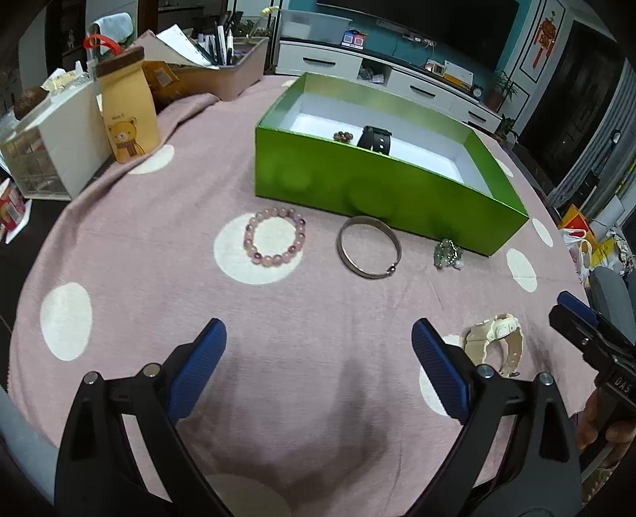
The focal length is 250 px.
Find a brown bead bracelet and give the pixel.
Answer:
(344, 136)

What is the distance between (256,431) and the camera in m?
0.115

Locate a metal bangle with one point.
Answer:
[369,251]

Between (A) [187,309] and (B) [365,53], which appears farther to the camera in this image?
(B) [365,53]

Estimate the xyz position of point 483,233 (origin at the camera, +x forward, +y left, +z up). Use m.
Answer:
(0.212, -0.173, 0.020)

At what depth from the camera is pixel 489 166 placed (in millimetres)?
255

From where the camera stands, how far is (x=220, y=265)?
0.175 m

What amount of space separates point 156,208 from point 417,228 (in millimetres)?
252

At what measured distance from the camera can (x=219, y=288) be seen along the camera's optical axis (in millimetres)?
165

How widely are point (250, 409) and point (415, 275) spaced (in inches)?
6.69

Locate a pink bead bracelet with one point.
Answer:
(275,241)

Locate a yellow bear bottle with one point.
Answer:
(128,111)

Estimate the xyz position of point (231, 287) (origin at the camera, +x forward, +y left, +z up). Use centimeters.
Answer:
(16.7, 6.2, -2.6)

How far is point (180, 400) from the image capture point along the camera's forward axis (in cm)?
6.1

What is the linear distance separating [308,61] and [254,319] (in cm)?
185.5

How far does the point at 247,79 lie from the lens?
35.9 cm

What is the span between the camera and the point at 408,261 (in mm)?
211

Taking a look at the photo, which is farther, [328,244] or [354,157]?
[328,244]

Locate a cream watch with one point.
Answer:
(495, 344)

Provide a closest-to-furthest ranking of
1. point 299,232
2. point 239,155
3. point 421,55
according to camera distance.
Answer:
point 299,232 < point 239,155 < point 421,55

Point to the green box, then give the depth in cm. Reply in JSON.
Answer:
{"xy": [358, 187], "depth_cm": 19.4}

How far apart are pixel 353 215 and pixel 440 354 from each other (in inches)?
6.30

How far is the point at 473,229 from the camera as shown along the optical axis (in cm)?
21.0
